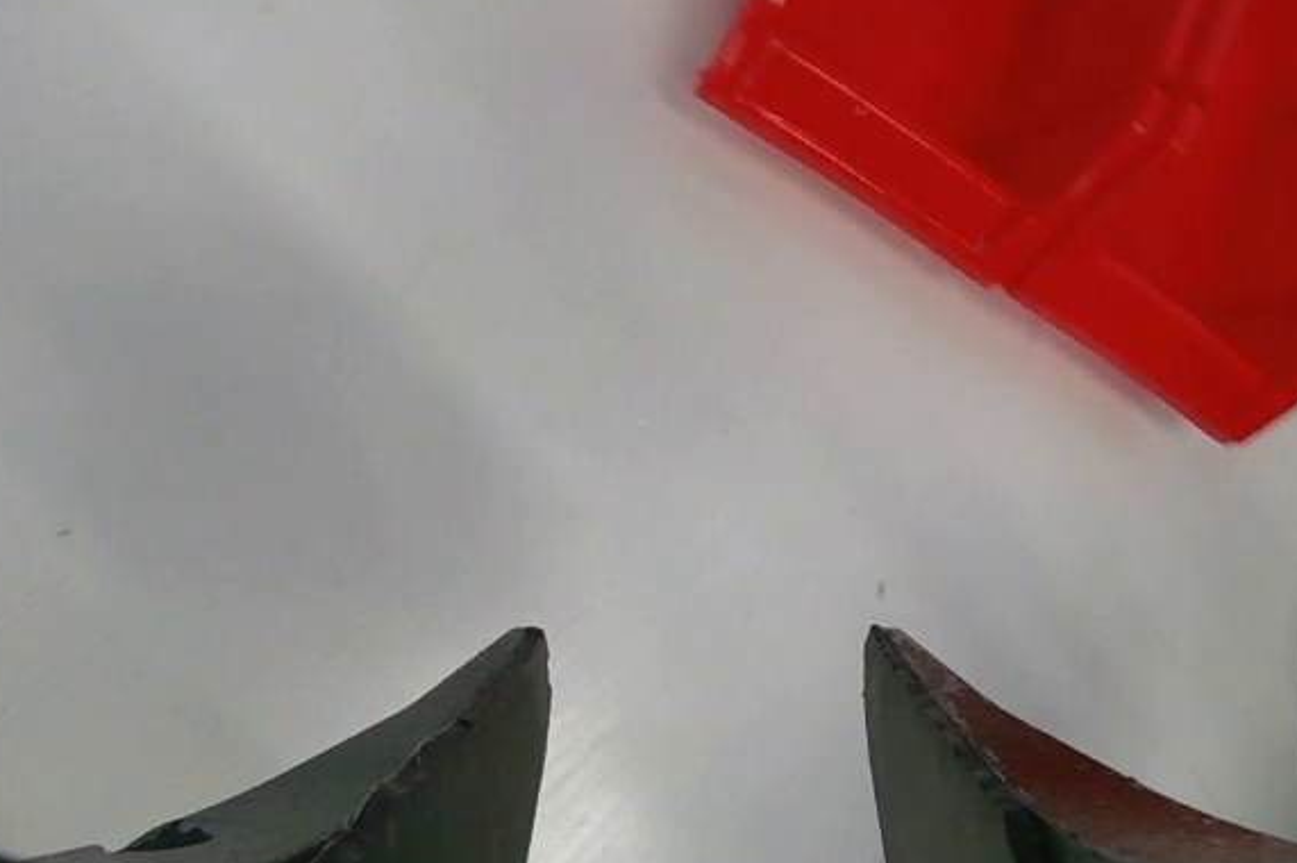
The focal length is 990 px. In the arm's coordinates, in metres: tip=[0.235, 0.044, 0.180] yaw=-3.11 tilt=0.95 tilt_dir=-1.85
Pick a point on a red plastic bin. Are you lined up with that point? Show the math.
Red plastic bin: pixel (1161, 144)
Going straight down, the gripper lands at: (509, 595)
Error right in the image ≈ 0.176 m
Error up in the image ≈ 0.134 m
Image right, in the arm's axes = (cos(yaw), sin(yaw)) = (cos(-3.11), sin(-3.11)) = (-1.000, -0.032)
Image up, in the arm's axes = (-sin(yaw), cos(yaw)) = (0.032, -1.000)
Move = error right · image right + error up · image up = 0.176 · (-1.000, -0.032) + 0.134 · (0.032, -1.000) = (-0.172, -0.140) m
New position = tip + move = (0.235, 0.044) + (-0.172, -0.140) = (0.063, -0.096) m
Length of the move = √((-0.172)² + (-0.140)²) = 0.222 m
Lined up (within 0.02 m)? 0.222 ≥ 0.02, so no
